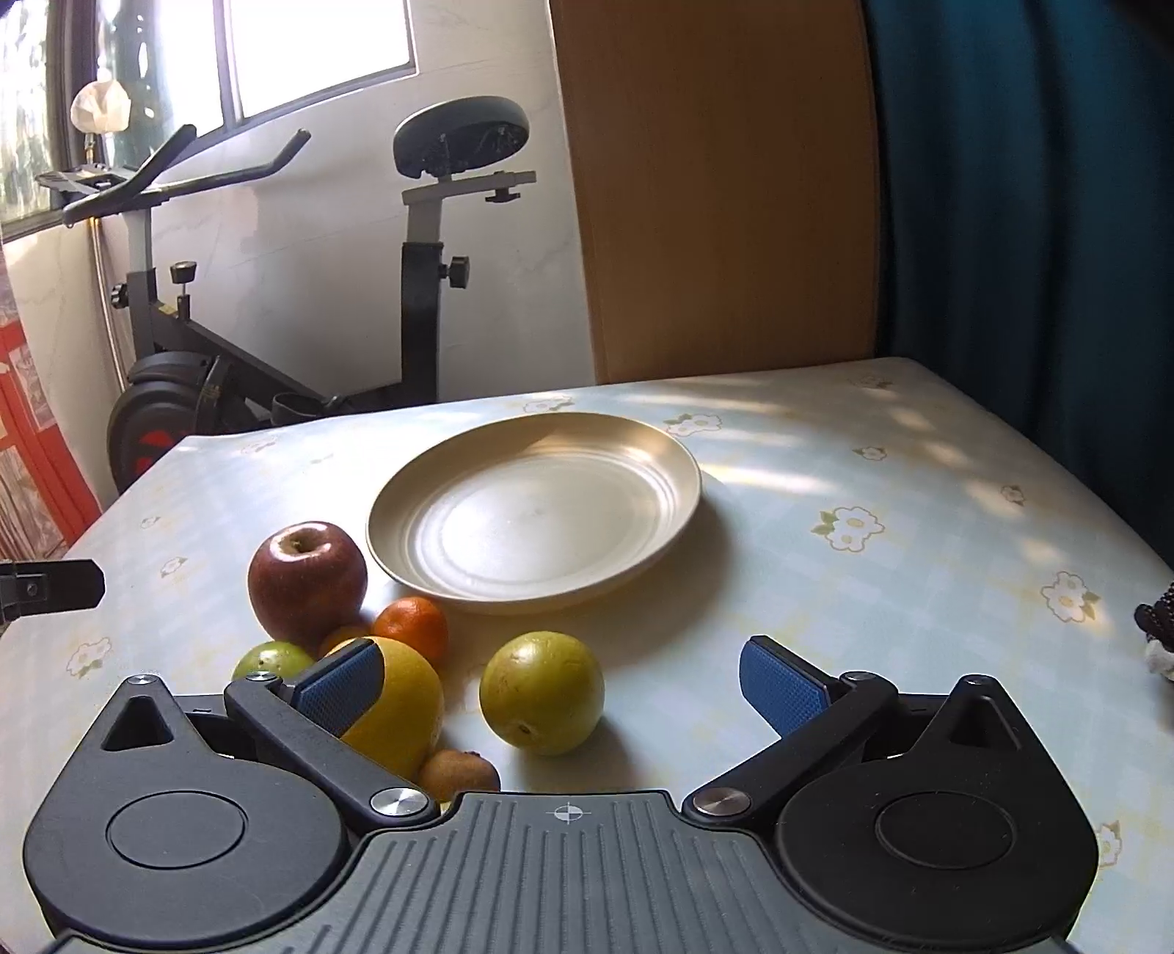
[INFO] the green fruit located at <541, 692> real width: 0.043 metres.
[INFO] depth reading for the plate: 0.321 metres.
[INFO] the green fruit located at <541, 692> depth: 0.171 metres.
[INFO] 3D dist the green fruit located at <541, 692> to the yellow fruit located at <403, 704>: 0.045 metres.
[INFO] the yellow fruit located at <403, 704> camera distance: 0.158 metres.
